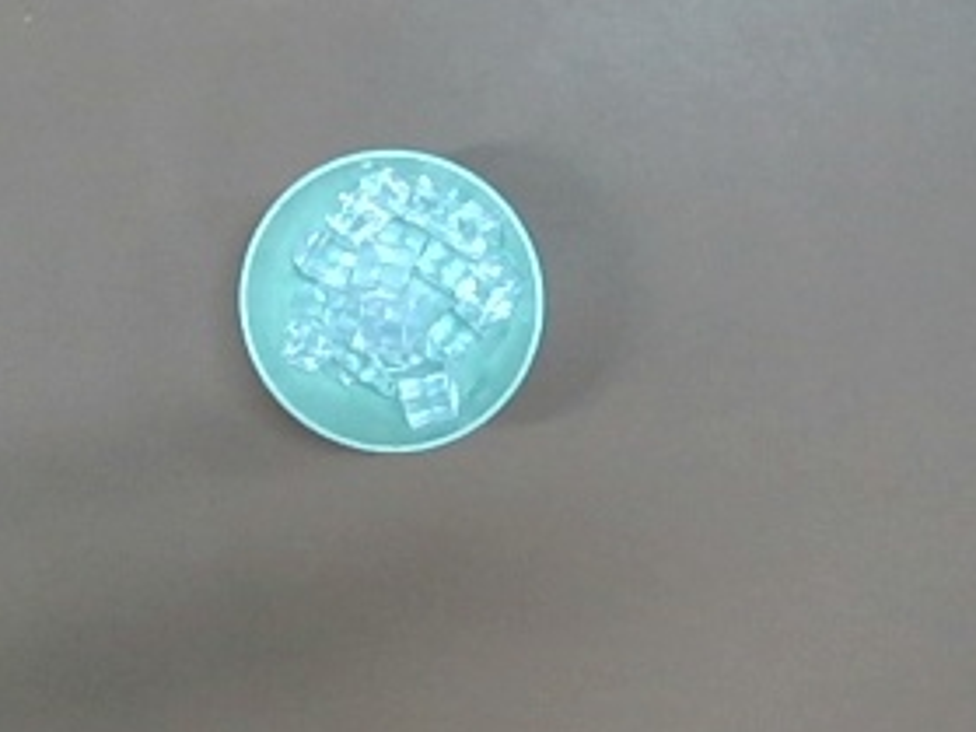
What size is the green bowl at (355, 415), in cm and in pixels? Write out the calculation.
True size ≈ 13.6 cm
Opposite edges: (239, 301), (543, 301)
Size in pixels = 543 - 239 = 304 px
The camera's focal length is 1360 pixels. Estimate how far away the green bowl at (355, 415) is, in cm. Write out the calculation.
Depth = focal length × true size / size in pixels = 1360 × 13.6 / 304 = 60.8 cm
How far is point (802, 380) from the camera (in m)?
0.65
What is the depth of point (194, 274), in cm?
64.5
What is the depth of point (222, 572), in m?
0.66
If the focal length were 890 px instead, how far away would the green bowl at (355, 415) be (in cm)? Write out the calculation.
Depth = focal length × true size / size in pixels = 890 × 13.6 / 304 = 39.8 cm
